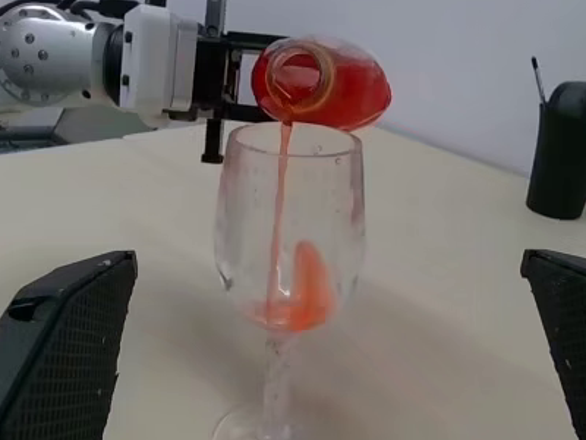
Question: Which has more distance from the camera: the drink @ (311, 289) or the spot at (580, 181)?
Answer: The farther one is the spot at (580, 181).

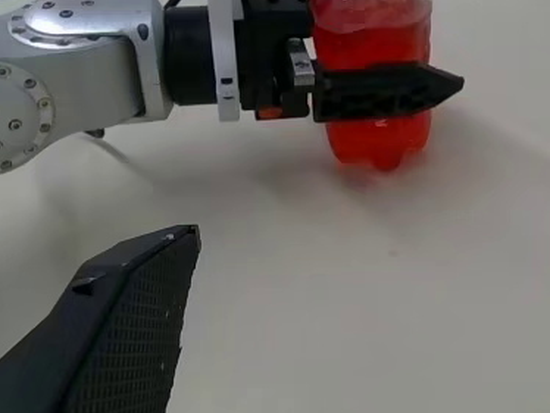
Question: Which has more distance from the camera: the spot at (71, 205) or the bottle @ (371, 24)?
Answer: The farther one is the spot at (71, 205).

